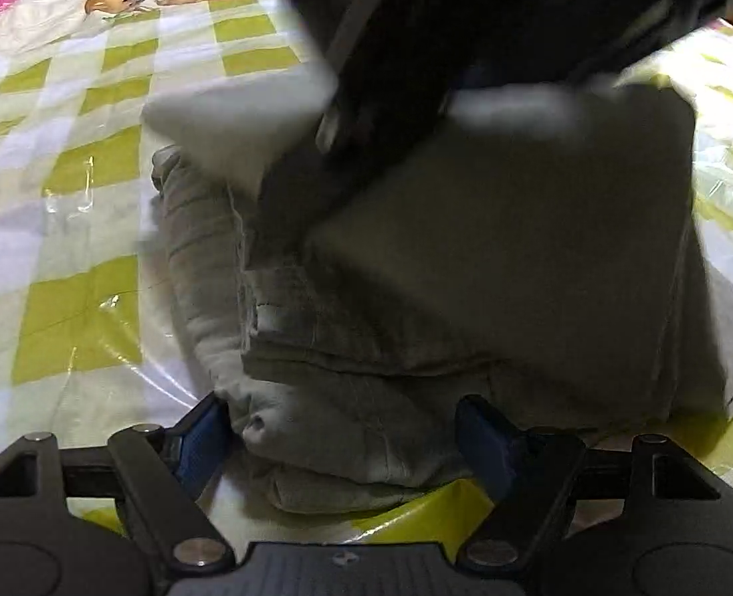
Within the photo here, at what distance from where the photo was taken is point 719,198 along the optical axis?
246 mm

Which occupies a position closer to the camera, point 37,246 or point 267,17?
point 37,246

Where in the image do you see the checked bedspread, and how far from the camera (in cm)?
(7, 199), 22.6 cm

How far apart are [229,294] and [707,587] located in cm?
14.8

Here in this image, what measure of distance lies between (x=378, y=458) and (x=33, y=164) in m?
0.27

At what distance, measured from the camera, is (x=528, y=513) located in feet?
0.23

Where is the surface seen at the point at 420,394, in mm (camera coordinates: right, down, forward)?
(15, 27, 136)

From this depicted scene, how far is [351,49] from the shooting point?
2.20 inches

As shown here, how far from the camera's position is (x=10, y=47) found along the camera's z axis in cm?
48.6

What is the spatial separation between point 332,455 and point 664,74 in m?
0.45

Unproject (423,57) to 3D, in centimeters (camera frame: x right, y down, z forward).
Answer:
(0.8, -3.3, 6.3)

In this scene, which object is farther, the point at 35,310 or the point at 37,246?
the point at 37,246

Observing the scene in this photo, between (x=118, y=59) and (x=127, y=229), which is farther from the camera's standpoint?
(x=118, y=59)

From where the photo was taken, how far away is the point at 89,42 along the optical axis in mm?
418

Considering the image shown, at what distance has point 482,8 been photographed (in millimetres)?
54

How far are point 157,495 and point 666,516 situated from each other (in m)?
0.08

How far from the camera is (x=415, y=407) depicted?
0.438 ft

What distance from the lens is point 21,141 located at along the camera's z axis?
274mm

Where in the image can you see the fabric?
(240, 124)
